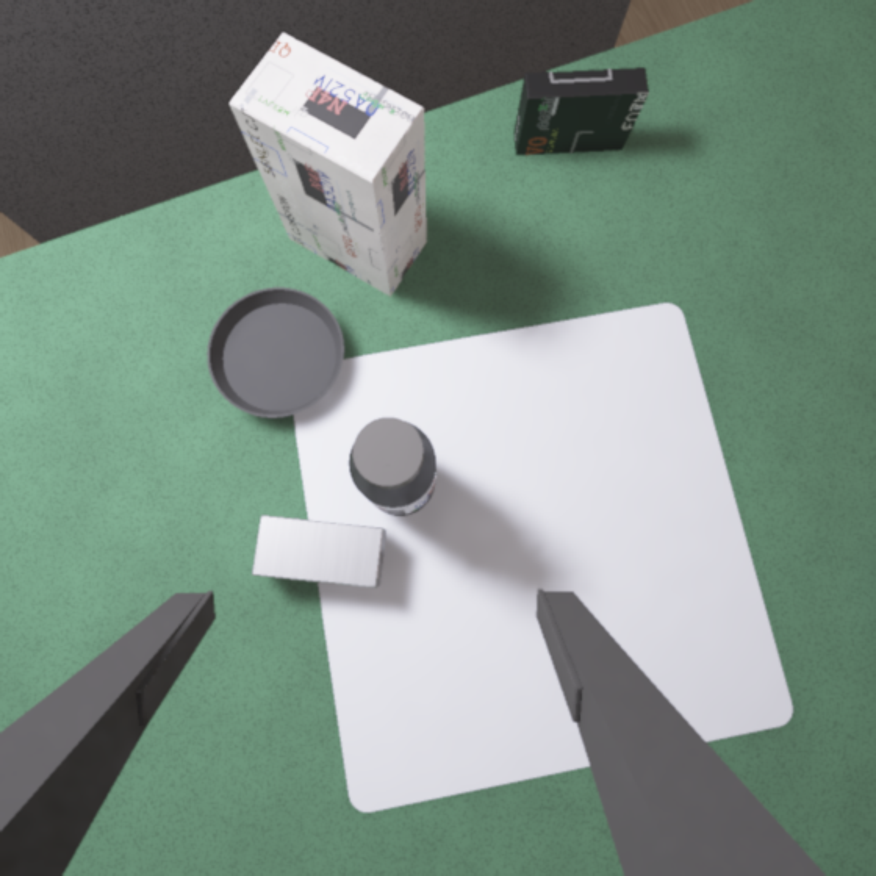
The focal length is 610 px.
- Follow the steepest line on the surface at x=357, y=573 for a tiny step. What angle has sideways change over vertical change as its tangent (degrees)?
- 90°
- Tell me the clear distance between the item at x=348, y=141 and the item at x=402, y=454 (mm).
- 95 millimeters
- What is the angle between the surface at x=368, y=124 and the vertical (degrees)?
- 90°
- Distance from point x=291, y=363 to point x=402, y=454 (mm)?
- 142 millimeters
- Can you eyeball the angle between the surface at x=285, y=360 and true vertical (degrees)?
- 90°
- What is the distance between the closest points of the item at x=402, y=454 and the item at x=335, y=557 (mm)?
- 9 millimeters
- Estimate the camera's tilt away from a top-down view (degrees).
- 11°
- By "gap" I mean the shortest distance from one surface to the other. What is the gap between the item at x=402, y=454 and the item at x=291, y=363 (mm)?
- 44 millimeters
